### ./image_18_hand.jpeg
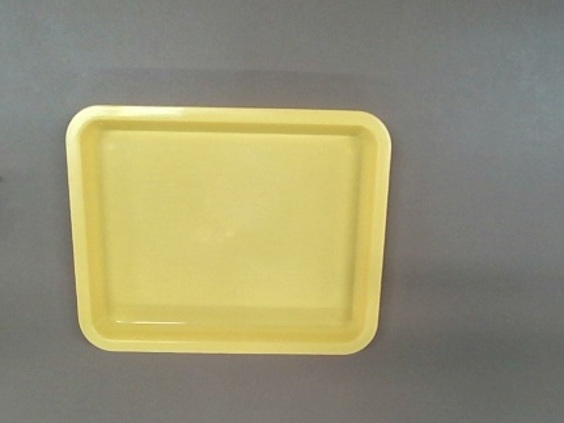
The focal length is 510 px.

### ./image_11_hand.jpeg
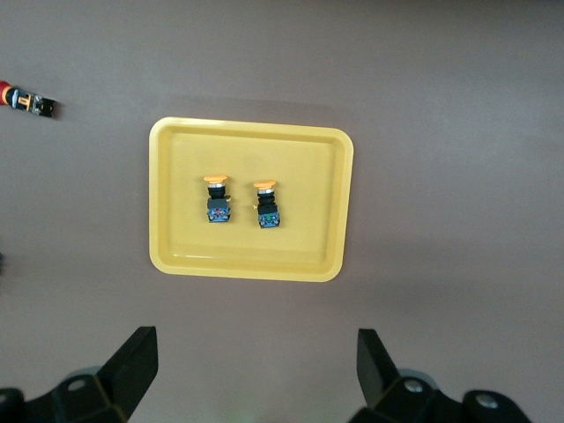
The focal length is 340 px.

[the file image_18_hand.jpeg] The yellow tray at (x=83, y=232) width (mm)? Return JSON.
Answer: {"answer_mm": 334}
